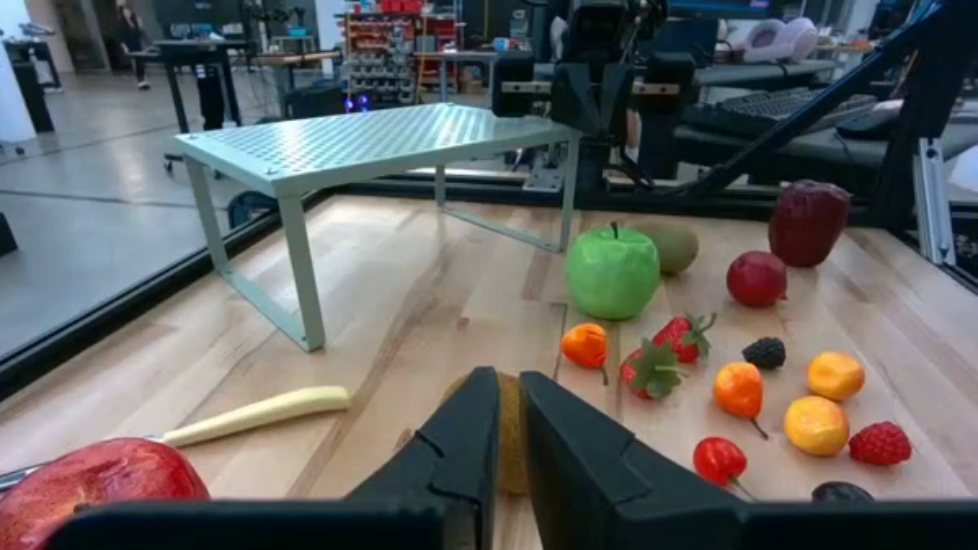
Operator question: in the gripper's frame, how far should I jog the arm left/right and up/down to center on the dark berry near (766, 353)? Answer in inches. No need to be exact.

Right by 6 in / down by 3 in.

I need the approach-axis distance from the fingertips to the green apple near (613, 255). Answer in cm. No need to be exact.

24 cm.

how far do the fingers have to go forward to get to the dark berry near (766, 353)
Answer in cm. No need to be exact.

17 cm.

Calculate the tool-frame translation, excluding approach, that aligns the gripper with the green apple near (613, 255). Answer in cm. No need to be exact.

Right by 9 cm / down by 4 cm.

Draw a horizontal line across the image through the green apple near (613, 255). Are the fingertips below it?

Yes.

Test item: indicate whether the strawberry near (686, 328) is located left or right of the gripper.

Right.

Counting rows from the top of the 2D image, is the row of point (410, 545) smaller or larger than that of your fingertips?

Larger.

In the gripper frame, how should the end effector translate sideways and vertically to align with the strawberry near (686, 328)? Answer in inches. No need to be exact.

Right by 5 in / down by 3 in.

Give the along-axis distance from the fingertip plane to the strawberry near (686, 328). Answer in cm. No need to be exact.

20 cm.

